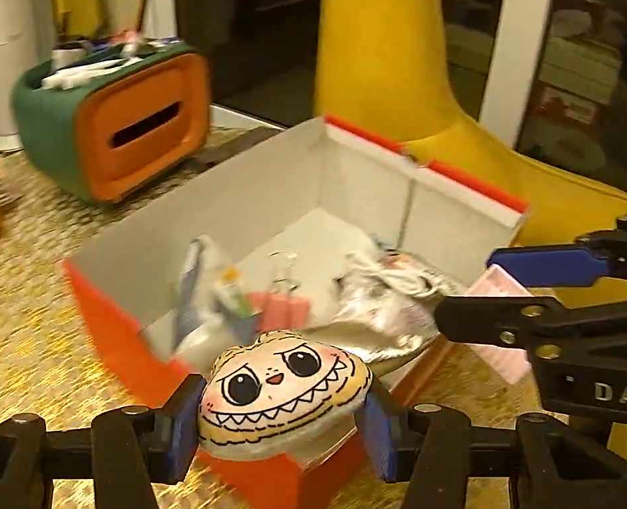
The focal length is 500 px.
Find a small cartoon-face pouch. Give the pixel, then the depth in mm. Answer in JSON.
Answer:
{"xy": [282, 389], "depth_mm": 125}

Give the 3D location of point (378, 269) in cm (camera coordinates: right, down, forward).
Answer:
(5.0, 1.2, 38.2)

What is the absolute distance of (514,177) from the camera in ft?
2.16

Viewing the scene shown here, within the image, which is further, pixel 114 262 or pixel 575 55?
pixel 575 55

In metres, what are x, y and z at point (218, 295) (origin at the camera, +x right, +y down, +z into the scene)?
(-0.063, 0.027, 0.327)

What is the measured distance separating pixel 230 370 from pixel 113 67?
1.476ft

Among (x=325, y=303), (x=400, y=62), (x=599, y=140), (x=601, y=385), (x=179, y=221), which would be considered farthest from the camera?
(x=599, y=140)

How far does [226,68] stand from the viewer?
5.672 ft

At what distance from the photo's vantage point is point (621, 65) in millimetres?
1012

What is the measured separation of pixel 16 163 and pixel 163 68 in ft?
0.91

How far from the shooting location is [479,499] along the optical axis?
0.30 metres

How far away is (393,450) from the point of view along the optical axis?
0.10 metres

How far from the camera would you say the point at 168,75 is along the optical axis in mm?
490

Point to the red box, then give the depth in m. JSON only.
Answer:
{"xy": [125, 319], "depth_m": 0.264}

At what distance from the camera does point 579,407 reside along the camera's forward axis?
120mm

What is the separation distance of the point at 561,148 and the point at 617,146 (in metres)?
0.18

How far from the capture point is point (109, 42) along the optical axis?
0.52 metres

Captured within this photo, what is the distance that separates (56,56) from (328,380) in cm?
49.4

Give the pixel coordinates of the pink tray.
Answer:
(502, 348)

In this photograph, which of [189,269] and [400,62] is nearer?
[189,269]
